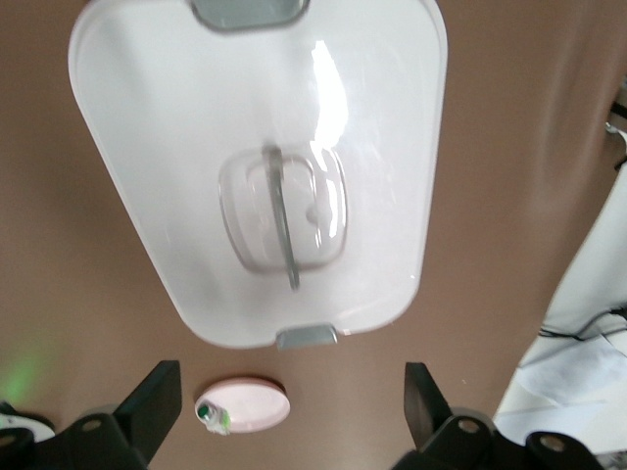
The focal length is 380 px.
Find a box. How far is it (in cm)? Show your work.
Pixel: (176, 147)
Edges: (110, 174), (433, 174)
Apparent size = 433 - 110 = 323 px
Real size: about 23.6 cm
Depth = focal length * real size / apparent size = 380 * 23.6 / 323 = 27.8 cm
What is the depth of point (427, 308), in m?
0.64
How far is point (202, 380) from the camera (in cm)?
70.1
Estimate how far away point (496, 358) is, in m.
0.77
